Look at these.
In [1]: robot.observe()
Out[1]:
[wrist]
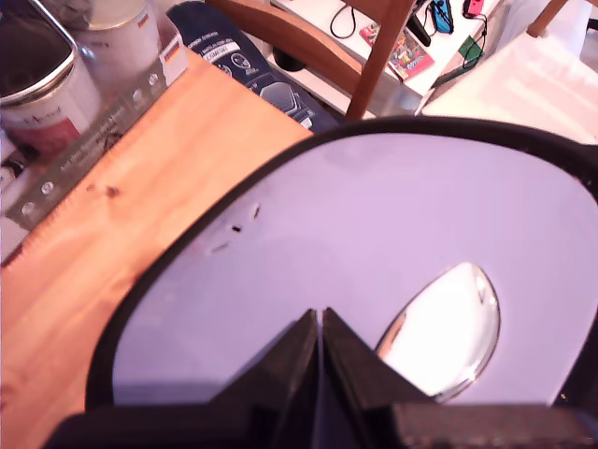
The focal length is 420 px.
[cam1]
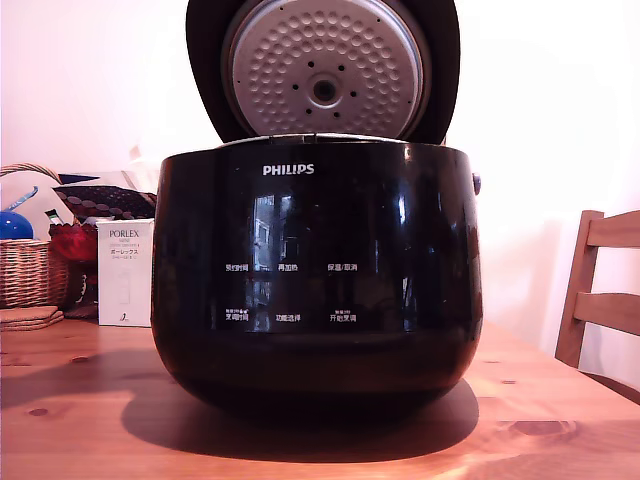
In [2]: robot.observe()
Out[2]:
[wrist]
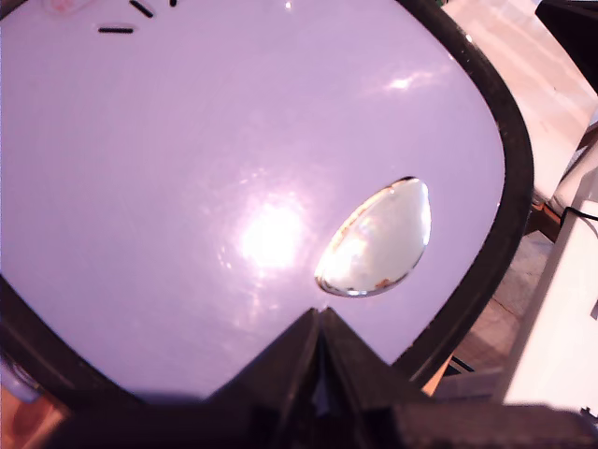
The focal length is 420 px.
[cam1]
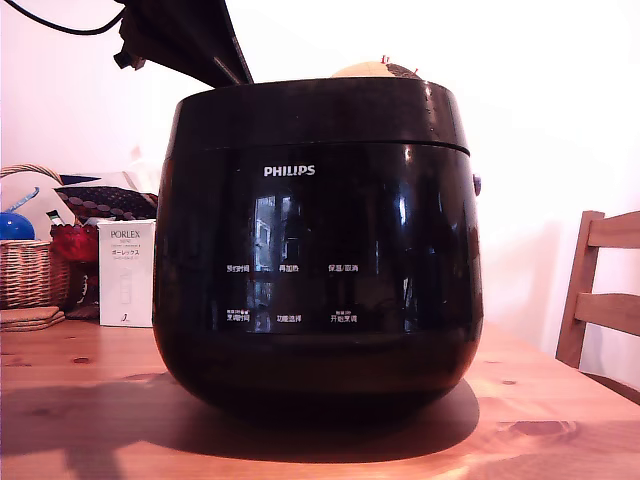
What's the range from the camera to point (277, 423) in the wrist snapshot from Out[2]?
7.4 centimeters
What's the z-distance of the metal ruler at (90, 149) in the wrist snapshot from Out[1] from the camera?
42.8 centimeters
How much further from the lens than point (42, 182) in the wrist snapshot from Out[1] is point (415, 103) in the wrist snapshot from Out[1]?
59.7 centimeters
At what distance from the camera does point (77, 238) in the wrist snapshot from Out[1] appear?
42.6 centimeters
